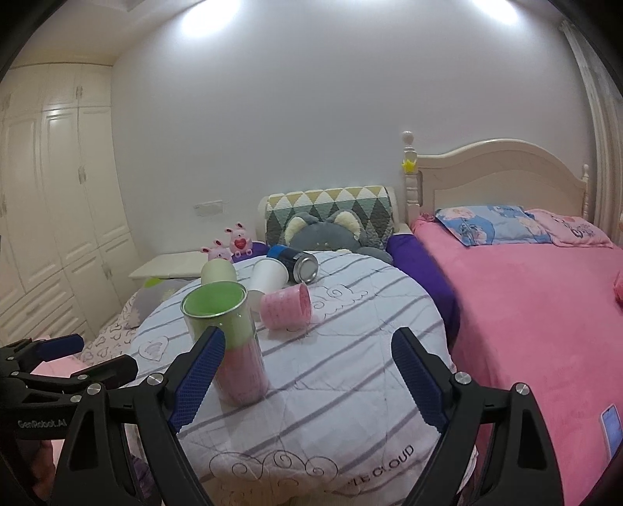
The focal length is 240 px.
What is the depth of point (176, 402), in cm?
6.3
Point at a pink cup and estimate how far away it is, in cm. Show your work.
Position in the image: (286, 308)
Edge pixels: (280, 290), (291, 328)
Span in the image = sqrt((291 - 280)**2 + (328 - 290)**2) = 40 px
True span ~ 5.8 cm
Distance = focal length * true span / span in the image = 240 * 5.8 / 40 = 34.8 cm
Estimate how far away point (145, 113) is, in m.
1.222
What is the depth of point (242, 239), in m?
1.094
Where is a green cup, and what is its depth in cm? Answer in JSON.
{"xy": [219, 303], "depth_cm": 22.4}
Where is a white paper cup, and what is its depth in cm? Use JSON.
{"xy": [269, 276], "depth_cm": 41.7}
